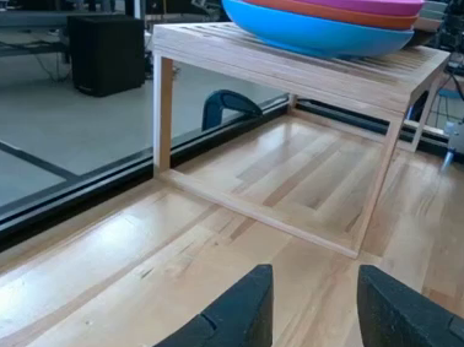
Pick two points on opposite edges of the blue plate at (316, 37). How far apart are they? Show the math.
True size ≈ 16.3 cm
Edge pixels: (228, 15), (398, 50)
Size in the image = sqrt((398 - 228)^2 + (50 - 15)^2) = 174 px
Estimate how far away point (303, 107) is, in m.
0.796
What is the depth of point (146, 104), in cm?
323.3
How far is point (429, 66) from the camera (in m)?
0.449
